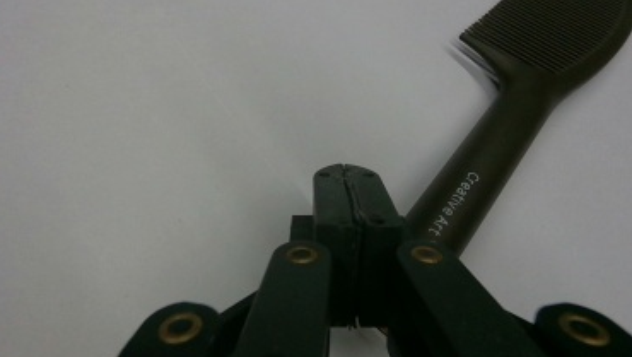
(1) What distance separates the spot at pixel 491,154 from the spot at pixel 622,188? [cm]
Solution: ~6.6 centimeters
(2) Measured from the camera, is the spot at pixel 491,154 farther than the comb at 549,29? (yes/no)
Solution: no
(3) Which of the spot at pixel 482,181 and the spot at pixel 181,111 is the camera farther from?
Solution: the spot at pixel 181,111
(4) Along the viewing direction, how far away is the spot at pixel 332,176? [cm]
Solution: ~9.4 centimeters
(5) What's the range from the camera to the spot at pixel 84,135? [cm]
Solution: ~12.1 centimeters
(6) Distance from camera to the spot at pixel 410,282: does it exceed 9 centimeters? (yes/no)
Solution: no
(7) Give me the depth of the spot at pixel 622,188. [cm]
Solution: ~13.8 centimeters
